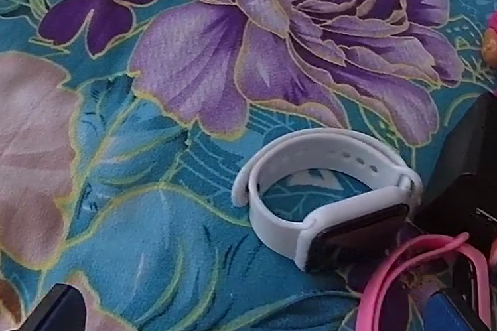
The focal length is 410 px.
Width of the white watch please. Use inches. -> 2.2 inches wide.
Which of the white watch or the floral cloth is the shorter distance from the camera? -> The white watch is the nearer one.
